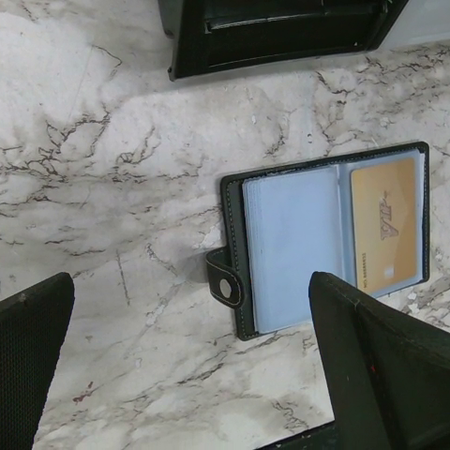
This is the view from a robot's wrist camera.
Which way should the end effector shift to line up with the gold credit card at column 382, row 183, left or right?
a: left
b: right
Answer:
b
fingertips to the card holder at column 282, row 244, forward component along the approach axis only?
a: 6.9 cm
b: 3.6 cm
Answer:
a
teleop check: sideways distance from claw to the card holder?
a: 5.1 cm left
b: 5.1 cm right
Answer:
b
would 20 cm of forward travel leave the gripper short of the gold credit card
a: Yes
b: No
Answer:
b
